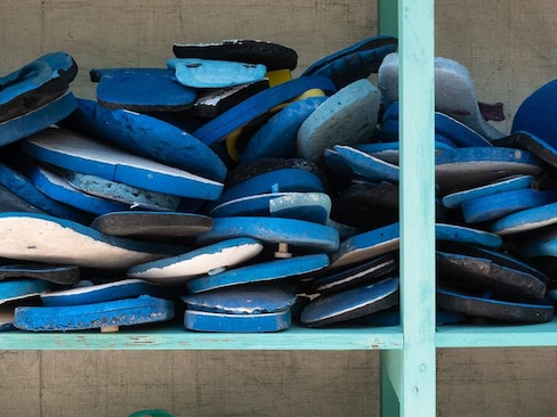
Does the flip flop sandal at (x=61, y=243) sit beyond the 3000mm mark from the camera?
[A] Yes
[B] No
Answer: [B] No
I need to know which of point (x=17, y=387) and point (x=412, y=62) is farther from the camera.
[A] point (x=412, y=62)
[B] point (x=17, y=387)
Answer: [B] point (x=17, y=387)
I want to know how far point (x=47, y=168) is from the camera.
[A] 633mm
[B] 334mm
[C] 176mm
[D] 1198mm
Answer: [D] 1198mm
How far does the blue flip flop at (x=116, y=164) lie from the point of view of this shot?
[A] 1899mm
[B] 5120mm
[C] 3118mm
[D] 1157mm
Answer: [D] 1157mm
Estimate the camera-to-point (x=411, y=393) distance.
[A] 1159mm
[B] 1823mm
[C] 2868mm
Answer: [A] 1159mm
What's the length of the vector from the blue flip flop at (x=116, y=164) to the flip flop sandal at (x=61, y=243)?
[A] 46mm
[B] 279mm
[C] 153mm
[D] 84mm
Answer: [D] 84mm
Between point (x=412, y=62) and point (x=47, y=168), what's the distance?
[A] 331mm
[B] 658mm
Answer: [A] 331mm
